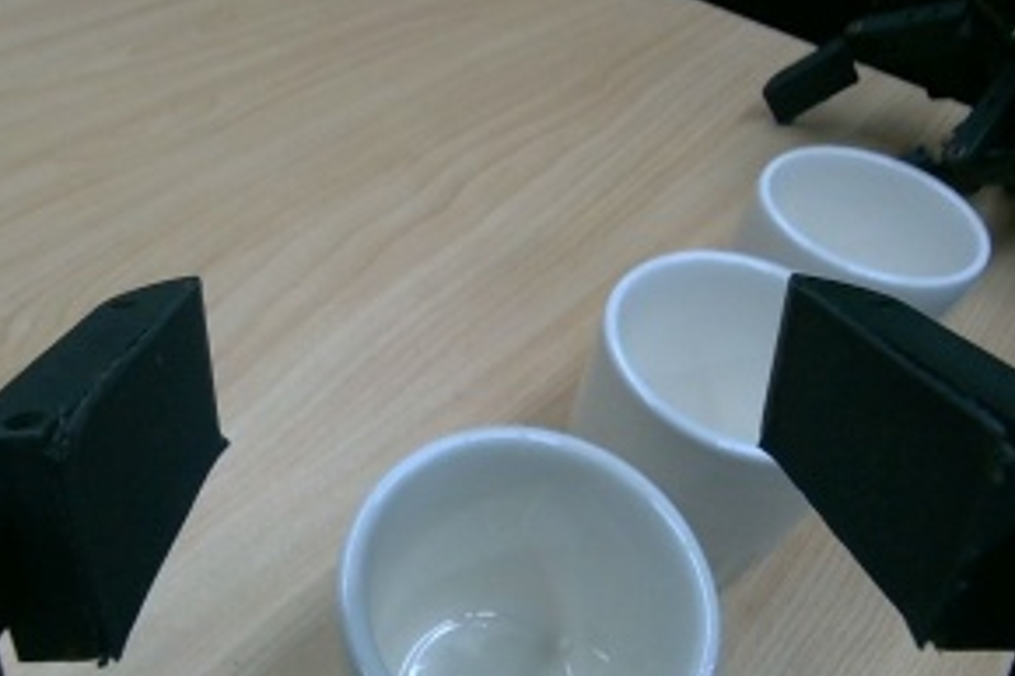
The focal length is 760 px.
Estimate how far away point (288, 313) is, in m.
0.26
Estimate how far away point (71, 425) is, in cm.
7.0
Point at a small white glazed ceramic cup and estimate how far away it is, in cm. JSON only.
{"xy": [533, 621], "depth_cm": 18.4}
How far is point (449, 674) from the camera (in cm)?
17.8
